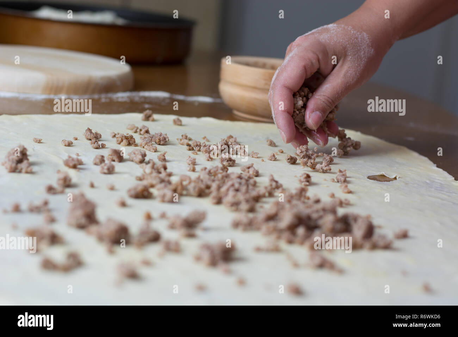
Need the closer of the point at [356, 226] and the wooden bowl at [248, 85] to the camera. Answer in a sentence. When the point at [356, 226] and the wooden bowl at [248, 85] are compared by distance to the camera, the closer is the point at [356, 226].
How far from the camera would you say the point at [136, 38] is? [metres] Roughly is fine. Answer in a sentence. The distance from the camera to the point at [136, 38] is 1.21 metres.
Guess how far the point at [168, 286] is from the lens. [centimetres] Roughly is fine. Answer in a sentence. Measured from the camera, the point at [168, 286] is 51 centimetres away.
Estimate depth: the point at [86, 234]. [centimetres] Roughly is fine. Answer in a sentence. Measured from the camera, the point at [86, 234] is 54 centimetres away.
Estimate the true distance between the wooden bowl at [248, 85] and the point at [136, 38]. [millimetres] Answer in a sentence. A string stretched from the wooden bowl at [248, 85] to the point at [136, 38] would measure 382 millimetres.
